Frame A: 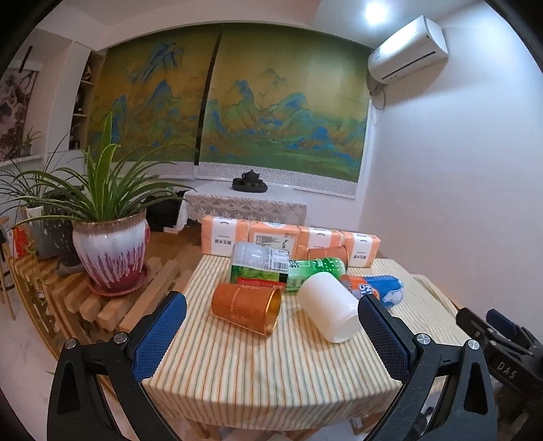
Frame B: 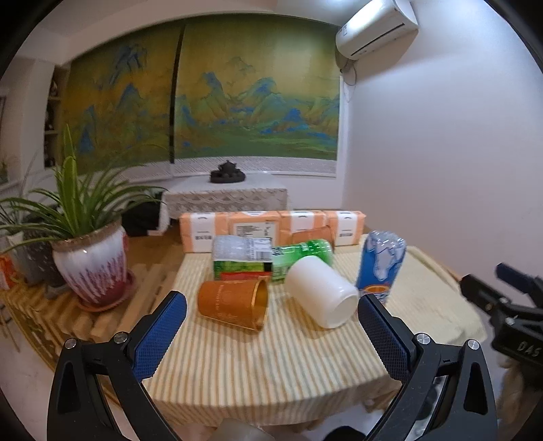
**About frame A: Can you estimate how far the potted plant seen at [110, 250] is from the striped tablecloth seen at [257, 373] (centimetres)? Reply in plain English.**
About 27.6 centimeters.

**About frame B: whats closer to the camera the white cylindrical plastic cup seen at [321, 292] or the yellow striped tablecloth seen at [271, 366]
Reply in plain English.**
Going with the yellow striped tablecloth.

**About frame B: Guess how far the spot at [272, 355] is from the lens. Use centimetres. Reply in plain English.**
The camera is 22.2 centimeters from the spot at [272, 355].

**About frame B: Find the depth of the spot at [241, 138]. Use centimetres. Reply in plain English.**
It's roughly 163.6 centimeters from the lens.

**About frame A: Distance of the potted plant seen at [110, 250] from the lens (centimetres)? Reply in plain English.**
Looks like 25.0 centimeters.

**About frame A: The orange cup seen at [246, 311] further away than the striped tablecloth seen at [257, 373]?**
Yes.

